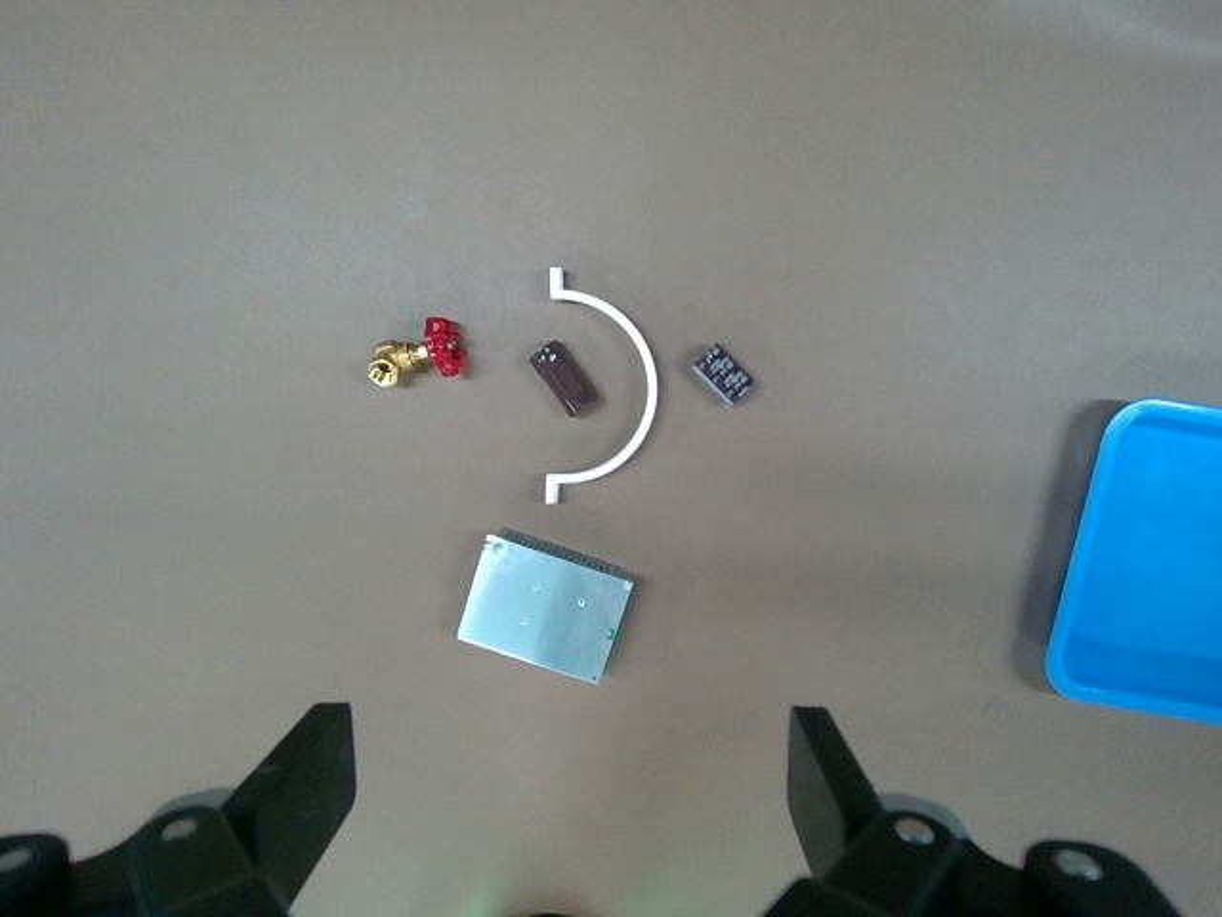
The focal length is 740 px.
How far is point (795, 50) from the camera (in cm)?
59.5
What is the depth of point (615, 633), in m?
0.63
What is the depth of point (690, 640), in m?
0.67
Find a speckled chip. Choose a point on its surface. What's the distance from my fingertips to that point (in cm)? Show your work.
Where the fingertips would meet: pixel (570, 746), depth ~ 16.4 cm
Speckled chip: pixel (718, 371), depth ~ 61.3 cm
Ahead = object depth - fingertip depth = 61.3 - 16.4 = 44.9 cm
Right of the fingertips ~ 9.5 cm
Down from the fingertips ~ -14.1 cm
Distance = sqrt(ahead**2 + right**2 + down**2) = sqrt(44.9**2 + 9.5**2 + (-14.1)**2) = 48.0 cm
